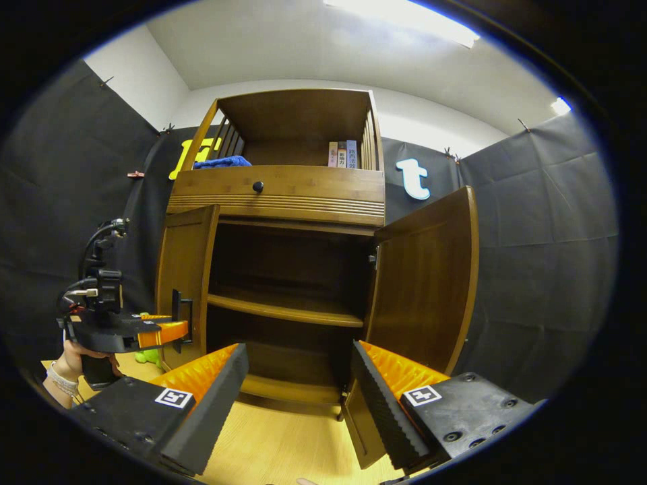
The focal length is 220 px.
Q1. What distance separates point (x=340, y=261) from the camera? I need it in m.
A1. 0.806 m, roughly.

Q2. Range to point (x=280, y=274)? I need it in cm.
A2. It's about 79.5 cm away.

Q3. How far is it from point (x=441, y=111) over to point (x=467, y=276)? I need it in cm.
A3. Close to 227.6 cm.

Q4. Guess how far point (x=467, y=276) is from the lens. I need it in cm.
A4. The camera is 16.0 cm from point (x=467, y=276).

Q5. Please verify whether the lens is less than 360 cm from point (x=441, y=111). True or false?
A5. True.

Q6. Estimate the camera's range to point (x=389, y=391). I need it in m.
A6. 0.075 m.

